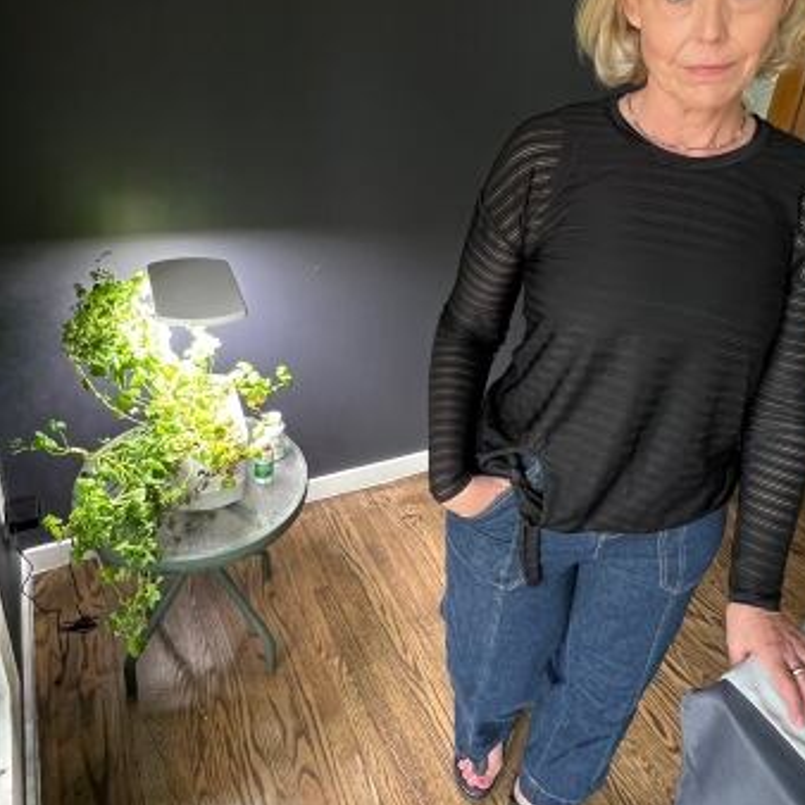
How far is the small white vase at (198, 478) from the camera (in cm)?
134.9
